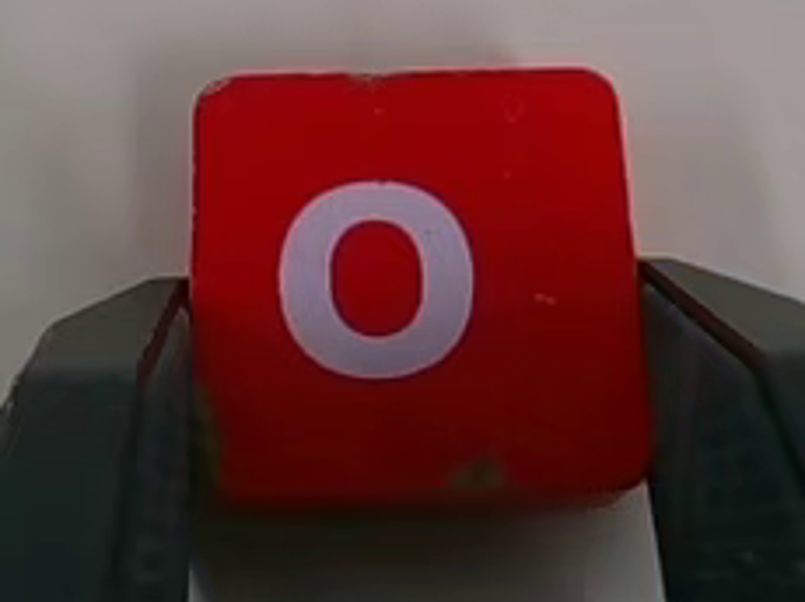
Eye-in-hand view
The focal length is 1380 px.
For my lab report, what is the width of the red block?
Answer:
Something like 3.0 centimeters.
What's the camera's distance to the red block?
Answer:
Around 9.5 centimeters.
